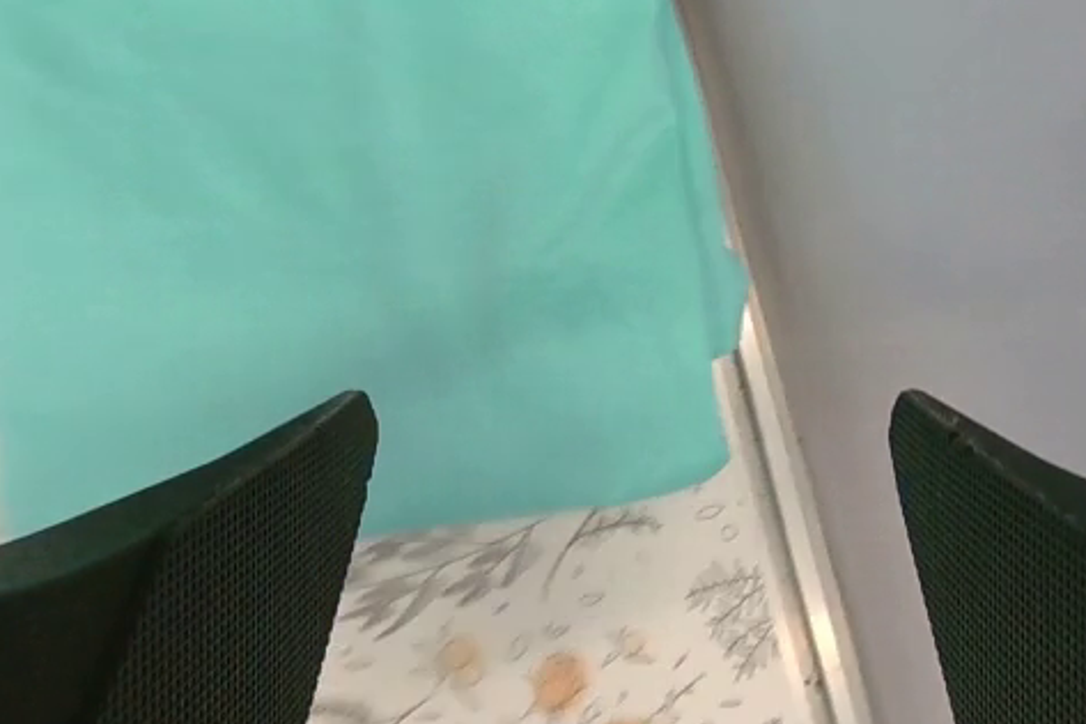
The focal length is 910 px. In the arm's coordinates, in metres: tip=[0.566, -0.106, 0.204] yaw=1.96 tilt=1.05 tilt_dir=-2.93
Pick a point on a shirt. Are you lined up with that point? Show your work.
Shirt: at (343, 191)
Spot straight below the gripper: (486, 423)
Gap right in the picture ≈ -0.053 m
Gap up in the picture ≈ 0.082 m
Picture right, in the arm's axes = (cos(yaw), sin(yaw)) = (cos(1.96), sin(1.96)) = (-0.379, 0.925)
Picture up, in the arm's axes = (-sin(yaw), cos(yaw)) = (-0.925, -0.379)
Move = gap right * picture right + gap up * picture up = -0.053 * (-0.379, 0.925) + 0.082 * (-0.925, -0.379) = (-0.056, -0.080) m
New position = tip + move = (0.566, -0.106) + (-0.056, -0.080) = (0.510, -0.186) m
Length of the move = sqrt((-0.056)^2 + (-0.080)^2) = 0.098 m
Lined up (within 0.02 m)? 0.098 >= 0.02, so no
